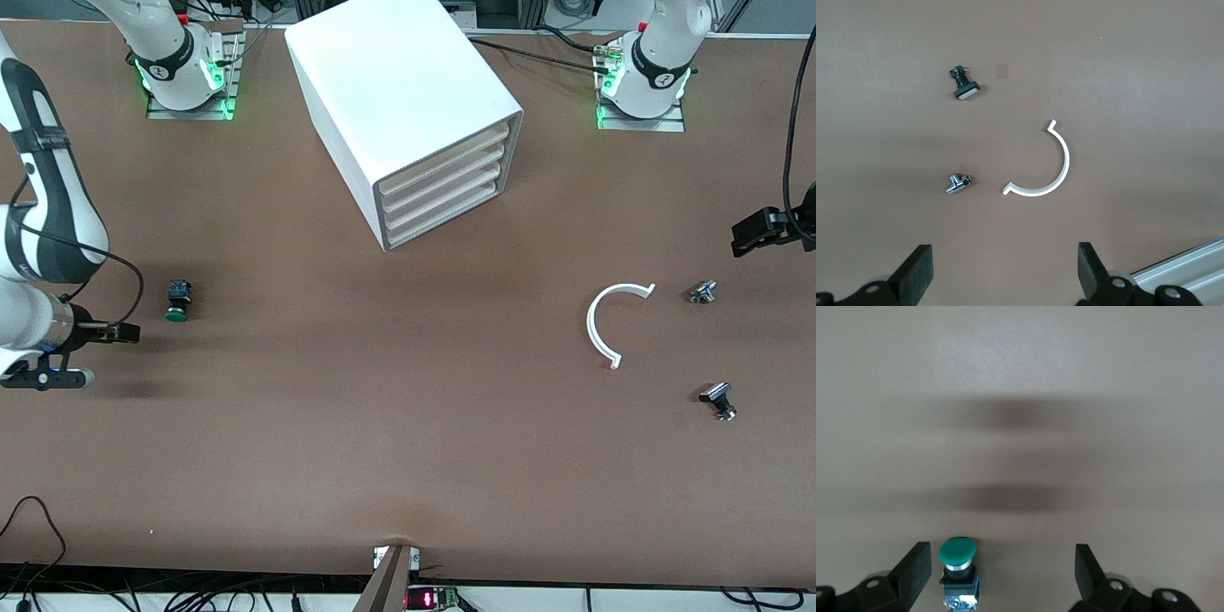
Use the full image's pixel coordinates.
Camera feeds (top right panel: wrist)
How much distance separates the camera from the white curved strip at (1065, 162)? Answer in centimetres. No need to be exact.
Approx. 54 cm
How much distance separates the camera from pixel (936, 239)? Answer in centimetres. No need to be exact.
Approx. 58 cm
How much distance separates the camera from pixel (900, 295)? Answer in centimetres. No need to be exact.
Approx. 11 cm
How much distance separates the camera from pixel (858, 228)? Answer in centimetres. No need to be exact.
Approx. 58 cm
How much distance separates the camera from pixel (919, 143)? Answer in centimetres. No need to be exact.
Approx. 54 cm
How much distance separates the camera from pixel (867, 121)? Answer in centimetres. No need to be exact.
Approx. 53 cm
